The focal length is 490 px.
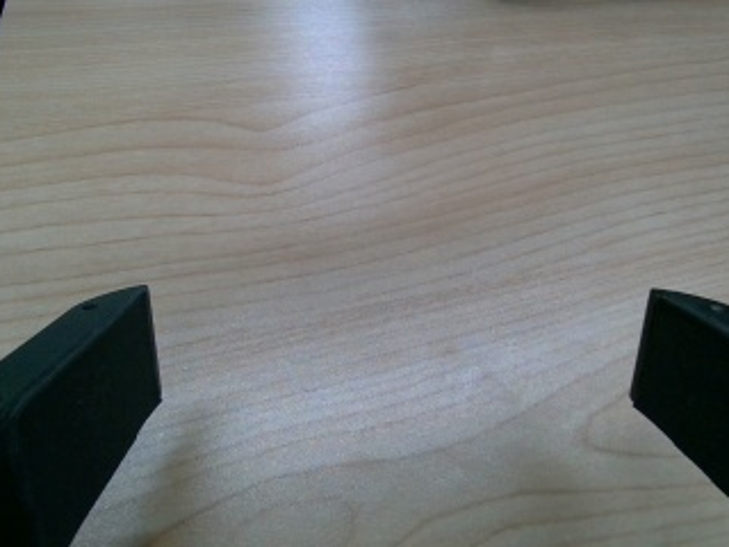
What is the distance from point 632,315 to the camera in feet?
0.432

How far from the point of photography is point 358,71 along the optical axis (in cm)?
18.5

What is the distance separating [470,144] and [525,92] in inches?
1.57

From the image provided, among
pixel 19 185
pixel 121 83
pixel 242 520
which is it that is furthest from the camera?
pixel 121 83

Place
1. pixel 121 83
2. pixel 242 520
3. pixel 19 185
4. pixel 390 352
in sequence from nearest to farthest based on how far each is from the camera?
pixel 242 520 < pixel 390 352 < pixel 19 185 < pixel 121 83

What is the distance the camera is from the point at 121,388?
7.5 centimetres

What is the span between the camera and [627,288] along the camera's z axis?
0.136m

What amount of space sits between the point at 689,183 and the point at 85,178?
0.190 metres

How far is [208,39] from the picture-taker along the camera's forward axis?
190 millimetres

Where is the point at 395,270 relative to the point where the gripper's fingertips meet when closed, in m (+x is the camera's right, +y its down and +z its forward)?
(0.002, -0.007, 0.021)

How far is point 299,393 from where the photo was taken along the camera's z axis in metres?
0.112

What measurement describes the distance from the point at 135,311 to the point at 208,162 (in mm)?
85

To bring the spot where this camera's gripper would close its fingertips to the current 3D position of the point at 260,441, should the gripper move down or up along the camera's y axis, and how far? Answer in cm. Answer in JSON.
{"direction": "down", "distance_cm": 3.0}

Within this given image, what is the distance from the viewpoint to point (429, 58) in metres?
0.193

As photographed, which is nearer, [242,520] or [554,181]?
[242,520]

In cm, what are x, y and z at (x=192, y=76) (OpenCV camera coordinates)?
(-6.3, -7.2, 17.6)

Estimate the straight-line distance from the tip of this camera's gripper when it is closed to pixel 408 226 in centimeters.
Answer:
3.7

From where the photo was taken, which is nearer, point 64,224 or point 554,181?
point 64,224

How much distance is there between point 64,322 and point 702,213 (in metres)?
0.173

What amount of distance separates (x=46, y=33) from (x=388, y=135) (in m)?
0.141

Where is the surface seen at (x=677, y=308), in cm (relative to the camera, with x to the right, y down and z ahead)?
(5.1, 0.6, 8.1)

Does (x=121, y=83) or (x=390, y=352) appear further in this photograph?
(x=121, y=83)

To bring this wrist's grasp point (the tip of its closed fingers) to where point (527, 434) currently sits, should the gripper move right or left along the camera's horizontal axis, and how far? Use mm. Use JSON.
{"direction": "right", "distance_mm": 30}

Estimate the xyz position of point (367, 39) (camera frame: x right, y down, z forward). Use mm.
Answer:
(1, -94, 198)

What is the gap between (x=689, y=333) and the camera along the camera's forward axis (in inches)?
3.15

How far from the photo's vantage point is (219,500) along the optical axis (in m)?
0.098

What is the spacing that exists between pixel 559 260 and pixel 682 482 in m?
0.060
